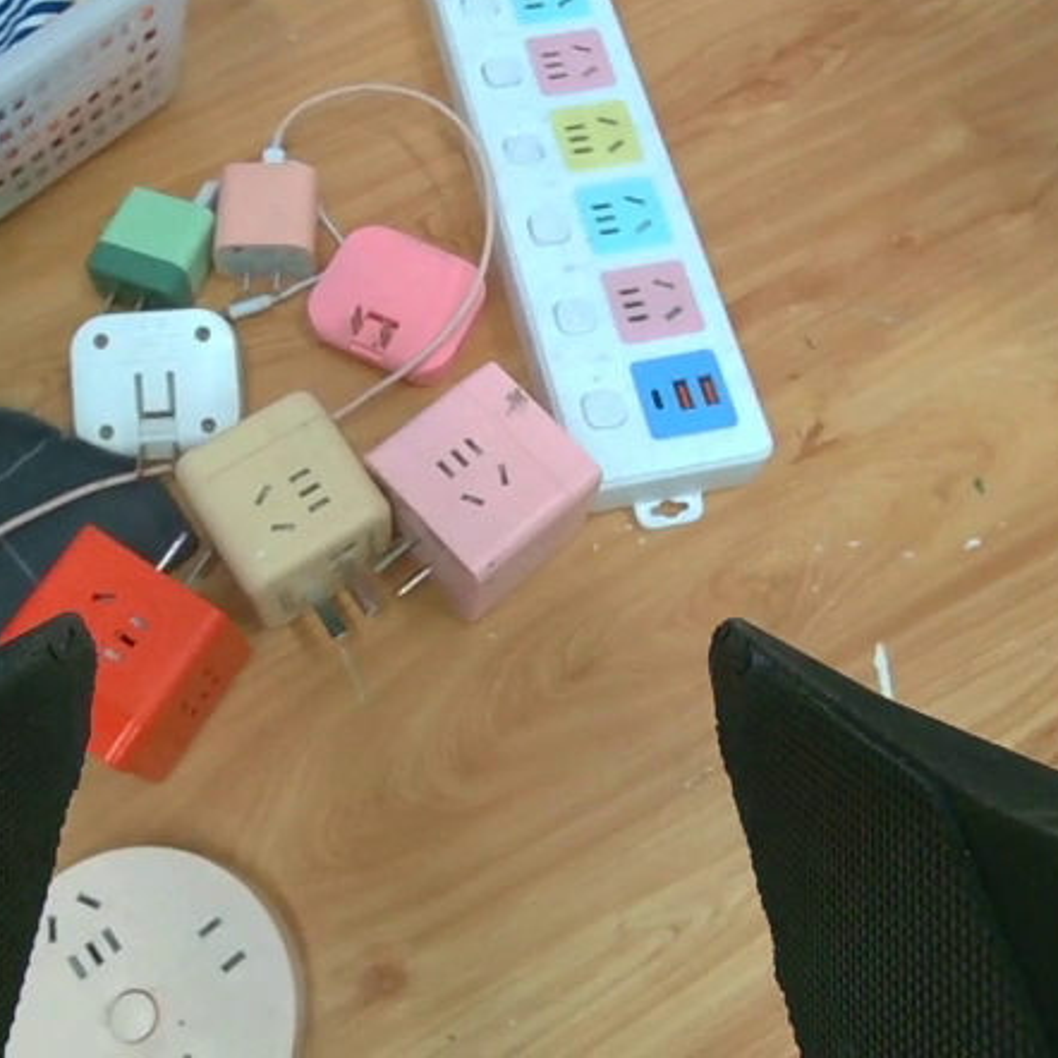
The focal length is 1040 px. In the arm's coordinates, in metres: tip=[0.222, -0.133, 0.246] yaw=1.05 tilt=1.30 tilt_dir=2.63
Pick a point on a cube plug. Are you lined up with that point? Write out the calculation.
Cube plug: at (491, 482)
Going straight down, the gripper lands at: (418, 825)
Gap right in the image ≈ 0.024 m
Gap up in the image ≈ 0.103 m
Image right, in the arm's axes = (cos(yaw), sin(yaw)) = (cos(1.05), sin(1.05)) = (0.498, 0.867)
Image up, in the arm's axes = (-sin(yaw), cos(yaw)) = (-0.867, 0.498)
Move = gap right × image right + gap up × image up = 0.024 × (0.498, 0.867) + 0.103 × (-0.867, 0.498) = (-0.077, 0.072) m
Target = tip + move = (0.222, -0.133) + (-0.077, 0.072) = (0.145, -0.061) m
Length of the move = √((-0.077)² + 0.072²) = 0.105 m
Lined up (within 0.02 m)? 0.105 ≥ 0.02, so no
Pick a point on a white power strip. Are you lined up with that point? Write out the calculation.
White power strip: at (625, 329)
Going straight down, the gripper lands at: (418, 825)
Gap right in the image ≈ 0.077 m
Gap up in the image ≈ 0.183 m
Image right, in the arm's axes = (cos(yaw), sin(yaw)) = (cos(1.05), sin(1.05)) = (0.498, 0.867)
Image up, in the arm's axes = (-sin(yaw), cos(yaw)) = (-0.867, 0.498)
Move = gap right × image right + gap up × image up = 0.077 × (0.498, 0.867) + 0.183 × (-0.867, 0.498) = (-0.120, 0.158) m
Target = tip + move = (0.222, -0.133) + (-0.120, 0.158) = (0.102, 0.025) m
Length of the move = √((-0.120)² + 0.158²) = 0.198 m
Lined up (within 0.02 m)? 0.198 ≥ 0.02, so no
